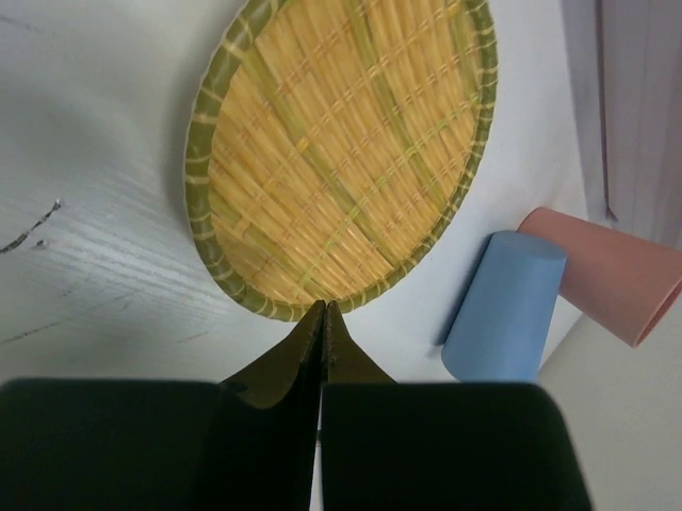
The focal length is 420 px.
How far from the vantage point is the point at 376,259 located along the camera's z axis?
24.3 centimetres

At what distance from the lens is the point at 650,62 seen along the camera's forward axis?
0.283 metres

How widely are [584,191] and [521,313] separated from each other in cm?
20.3

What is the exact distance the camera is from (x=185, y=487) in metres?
0.030

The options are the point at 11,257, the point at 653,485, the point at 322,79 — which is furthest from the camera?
the point at 653,485

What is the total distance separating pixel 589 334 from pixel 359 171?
767mm

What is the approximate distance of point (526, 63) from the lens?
26.8cm

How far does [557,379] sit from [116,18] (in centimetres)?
87.5

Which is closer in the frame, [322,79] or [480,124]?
[322,79]

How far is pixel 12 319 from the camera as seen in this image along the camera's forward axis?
0.149 metres

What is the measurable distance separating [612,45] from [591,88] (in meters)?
0.045

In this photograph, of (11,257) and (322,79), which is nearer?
(11,257)

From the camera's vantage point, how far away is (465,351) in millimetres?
370

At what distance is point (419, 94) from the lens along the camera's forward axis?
0.681 ft

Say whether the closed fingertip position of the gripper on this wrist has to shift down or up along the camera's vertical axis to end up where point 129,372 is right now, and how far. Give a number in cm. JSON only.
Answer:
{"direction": "down", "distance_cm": 3.6}

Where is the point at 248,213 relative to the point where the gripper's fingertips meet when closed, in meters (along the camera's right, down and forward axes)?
(-0.032, -0.036, 0.024)

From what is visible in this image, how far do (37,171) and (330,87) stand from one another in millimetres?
109

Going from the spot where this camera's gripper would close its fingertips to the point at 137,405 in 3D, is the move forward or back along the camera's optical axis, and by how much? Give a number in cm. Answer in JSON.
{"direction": "back", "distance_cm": 11.6}

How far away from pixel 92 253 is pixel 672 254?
0.385 metres

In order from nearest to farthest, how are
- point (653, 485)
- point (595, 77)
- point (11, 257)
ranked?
point (11, 257)
point (595, 77)
point (653, 485)

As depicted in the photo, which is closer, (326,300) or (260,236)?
(260,236)

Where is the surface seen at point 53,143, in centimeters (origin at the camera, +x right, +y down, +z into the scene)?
(-9.0, -3.7, 13.0)

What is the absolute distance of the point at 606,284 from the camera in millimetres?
333

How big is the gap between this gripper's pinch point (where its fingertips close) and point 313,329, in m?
0.037

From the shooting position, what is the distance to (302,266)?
21.0 centimetres

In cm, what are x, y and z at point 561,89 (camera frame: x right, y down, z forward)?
(16.6, -12.7, 31.2)

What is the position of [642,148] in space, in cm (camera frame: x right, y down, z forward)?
(26.7, -9.8, 36.7)
